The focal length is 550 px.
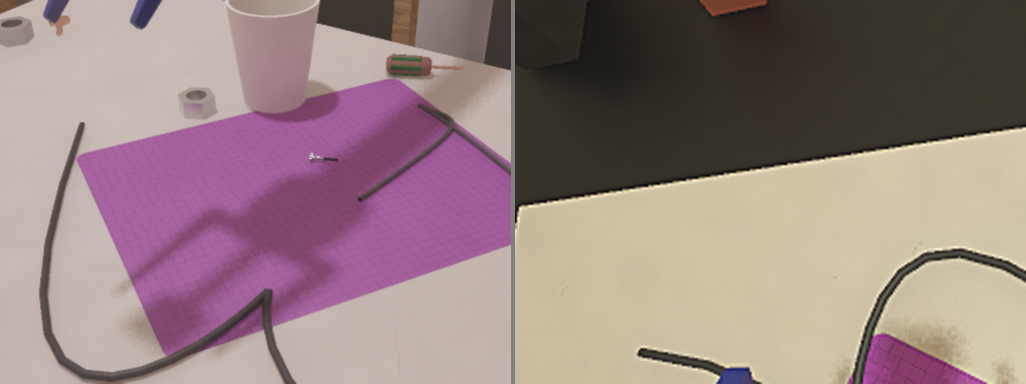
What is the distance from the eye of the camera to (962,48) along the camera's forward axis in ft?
3.849

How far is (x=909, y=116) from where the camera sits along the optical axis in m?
1.174

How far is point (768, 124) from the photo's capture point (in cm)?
133.0

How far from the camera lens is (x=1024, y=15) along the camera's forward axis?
113.4 centimetres

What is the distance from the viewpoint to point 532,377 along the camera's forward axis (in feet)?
1.355

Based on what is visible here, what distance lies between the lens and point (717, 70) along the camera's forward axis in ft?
4.771

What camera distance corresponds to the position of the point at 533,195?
155.9 cm

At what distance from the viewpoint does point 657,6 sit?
5.318 ft
